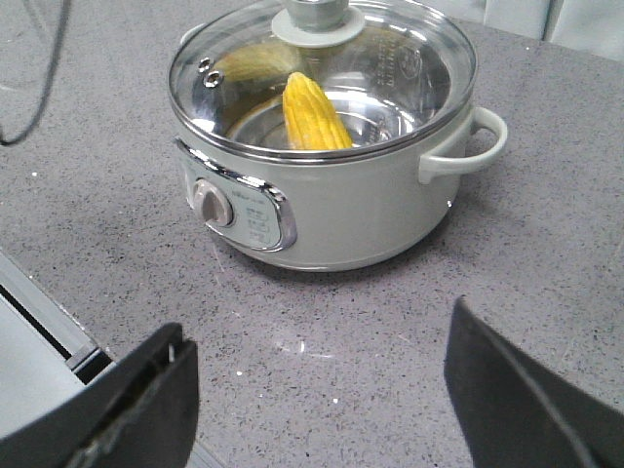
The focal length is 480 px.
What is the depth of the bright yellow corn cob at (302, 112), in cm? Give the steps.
Actual size ≈ 4.6 cm
Edge pixels: (284, 116), (334, 107)
Size in pixels = √((334 - 284)² + (116 - 107)²) = 51 px
Depth = focal length × actual size / size in pixels = 480 × 4.6 / 51 = 43.3 cm
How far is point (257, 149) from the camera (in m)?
0.313
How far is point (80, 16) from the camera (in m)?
0.798
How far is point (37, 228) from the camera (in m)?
0.473
